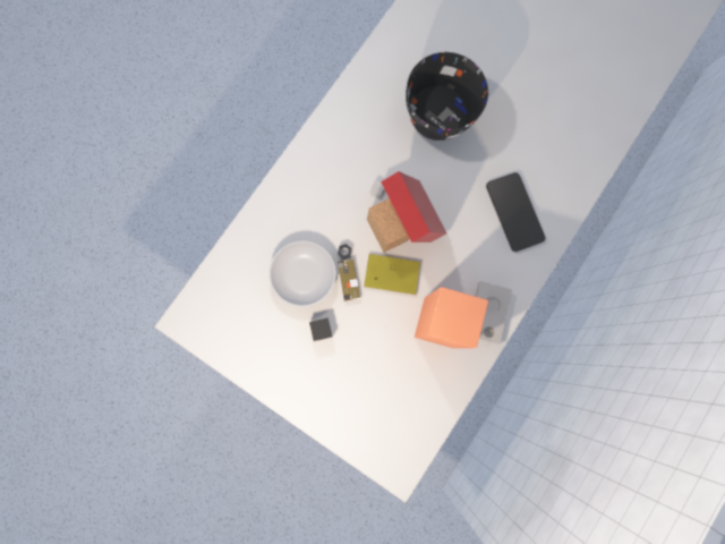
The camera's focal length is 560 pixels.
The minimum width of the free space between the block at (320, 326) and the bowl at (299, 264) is 2.9 cm.
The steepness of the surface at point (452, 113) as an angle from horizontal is 0 degrees.
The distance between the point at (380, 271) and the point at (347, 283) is 6.8 cm.
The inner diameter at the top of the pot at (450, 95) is 15.1 cm.
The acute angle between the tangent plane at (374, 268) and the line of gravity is 89 degrees.
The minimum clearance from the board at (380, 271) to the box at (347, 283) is 1.1 cm.
